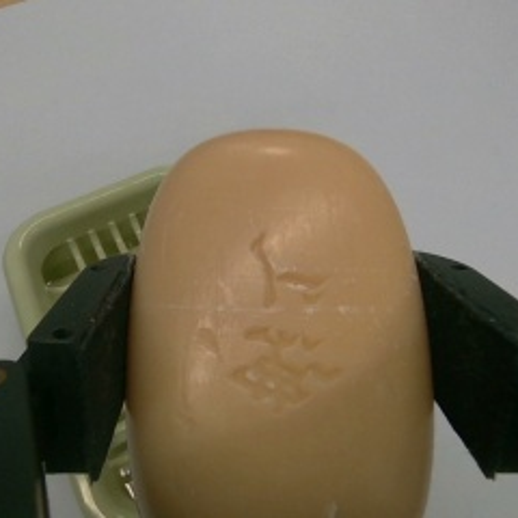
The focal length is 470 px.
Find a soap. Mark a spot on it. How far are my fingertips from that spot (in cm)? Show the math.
Where the fingertips would meet: pixel (262, 290), depth ≈ 11.4 cm
Soap: pixel (281, 380), depth ≈ 7.1 cm
Ahead = object depth − fingertip depth = 7.1 − 11.4 = -4.3 cm
Right of the fingertips ≈ -0.1 cm
Down from the fingertips ≈ 1.1 cm
Total distance = √(ahead² + right² + down²) = √((-4.3)² + (-0.1)² + 1.1²) = 4.4 cm
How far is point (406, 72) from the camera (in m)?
0.261
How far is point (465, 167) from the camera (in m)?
0.228
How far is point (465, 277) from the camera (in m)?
0.084
